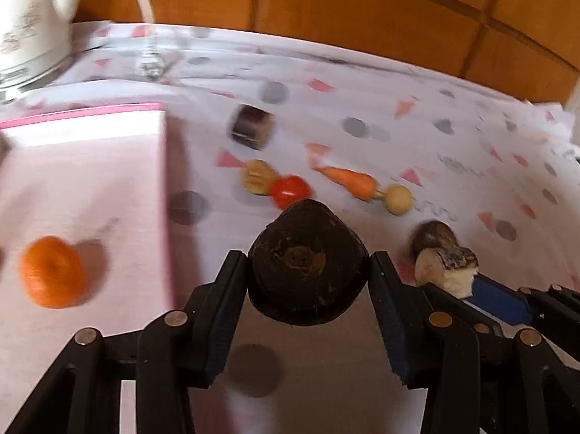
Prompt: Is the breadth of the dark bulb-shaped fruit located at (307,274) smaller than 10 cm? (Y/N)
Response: Y

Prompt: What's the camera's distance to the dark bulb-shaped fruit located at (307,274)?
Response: 10.3 cm

